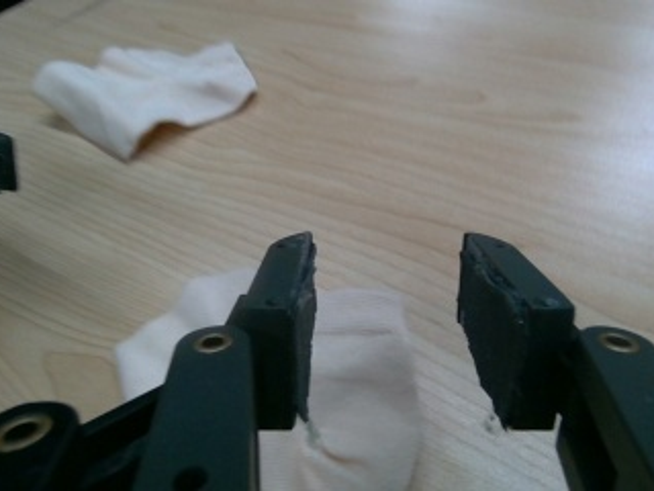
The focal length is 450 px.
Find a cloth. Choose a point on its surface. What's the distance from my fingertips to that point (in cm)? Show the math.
Where the fingertips would meet: at (387, 271), depth ≈ 11.2 cm
Cloth: at (150, 86), depth ≈ 26.3 cm
Ahead = object depth - fingertip depth = 26.3 - 11.2 = 15.1 cm
Right of the fingertips ≈ -12.9 cm
Down from the fingertips ≈ -10.0 cm
Total distance = √(ahead² + right² + down²) = √(15.1² + (-12.9)² + (-10.0)²) = 22.2 cm
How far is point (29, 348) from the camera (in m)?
0.174
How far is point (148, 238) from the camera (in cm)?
20.5
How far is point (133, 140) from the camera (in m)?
0.234
